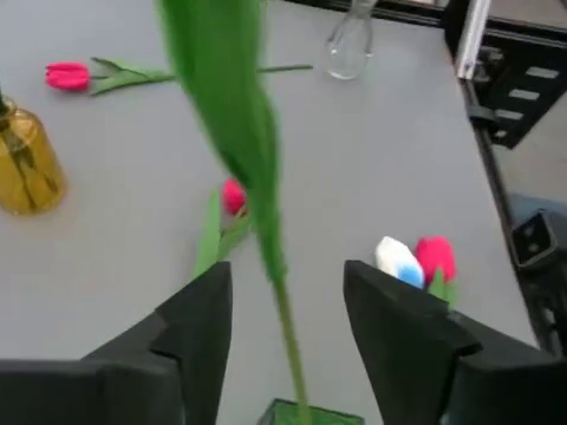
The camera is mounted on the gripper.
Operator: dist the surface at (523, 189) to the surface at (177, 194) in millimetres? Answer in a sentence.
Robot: The distance separating the surface at (523, 189) and the surface at (177, 194) is roughly 1794mm.
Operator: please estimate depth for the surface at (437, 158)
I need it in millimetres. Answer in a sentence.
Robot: From the lens, the surface at (437, 158) is about 465mm away.
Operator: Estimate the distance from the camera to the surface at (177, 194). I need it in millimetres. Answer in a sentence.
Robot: The distance from the camera to the surface at (177, 194) comes out to 371mm.
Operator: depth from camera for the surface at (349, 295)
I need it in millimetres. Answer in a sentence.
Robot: The z-distance from the camera to the surface at (349, 295) is 101mm.
